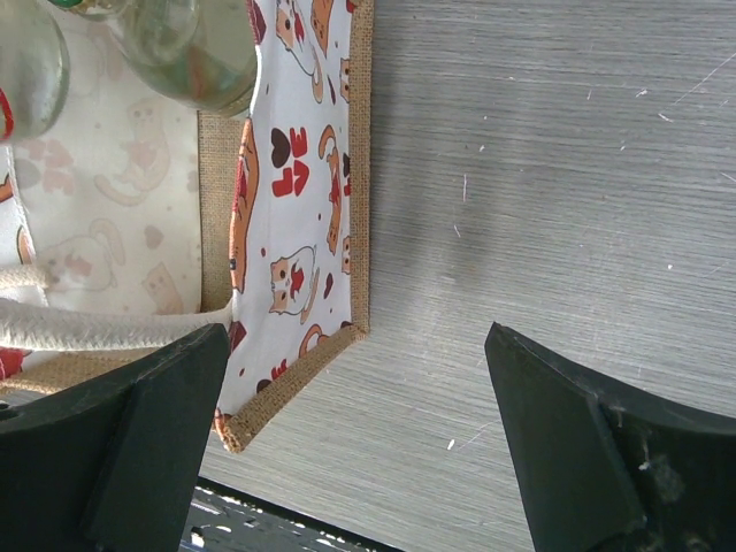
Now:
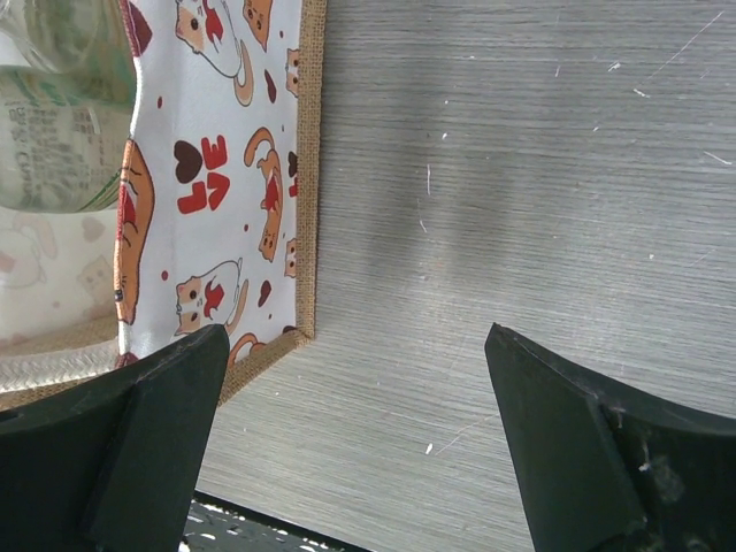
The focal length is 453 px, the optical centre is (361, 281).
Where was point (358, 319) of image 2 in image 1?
[389, 316]
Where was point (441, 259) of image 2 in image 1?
[472, 262]
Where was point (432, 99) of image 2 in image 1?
[472, 114]
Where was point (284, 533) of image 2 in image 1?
[301, 526]
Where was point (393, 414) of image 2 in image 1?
[418, 410]
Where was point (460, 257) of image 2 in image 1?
[491, 261]
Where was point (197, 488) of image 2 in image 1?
[216, 480]
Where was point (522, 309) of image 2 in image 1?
[547, 312]
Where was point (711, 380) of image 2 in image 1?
[722, 383]
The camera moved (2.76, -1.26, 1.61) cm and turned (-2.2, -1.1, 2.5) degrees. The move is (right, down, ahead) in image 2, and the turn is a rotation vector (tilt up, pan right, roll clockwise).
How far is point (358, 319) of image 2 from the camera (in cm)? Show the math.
Same point in image 1: (389, 316)
Lens distortion: small
Corrected for the turn = (389, 316) rotated by (2.2, 1.1, -2.5) degrees = (399, 297)
Shift in x = 399 - 358 = 41 px
Pixels from centre = 399 - 361 = 38 px
Depth = (focal length × move right - pixels from centre × move ahead) / shift = (453 × 2.76 - 38 × 1.61) / 41 = (1250.28 - 61.18) / 41 = 1189.1 / 41 = 29.0 cm
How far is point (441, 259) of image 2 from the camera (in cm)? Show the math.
Same point in image 1: (472, 262)
Lens distortion: small
Corrected for the turn = (472, 262) rotated by (2.2, 1.1, -2.5) degrees = (480, 239)
Shift in x = 480 - 441 = 39 px
Pixels from centre = 480 - 361 = 119 px
Depth = (focal length × move right - pixels from centre × move ahead) / shift = (453 × 2.76 - 119 × 1.61) / 39 = (1250.28 - 191.59) / 39 = 1058.69 / 39 = 27.1 cm
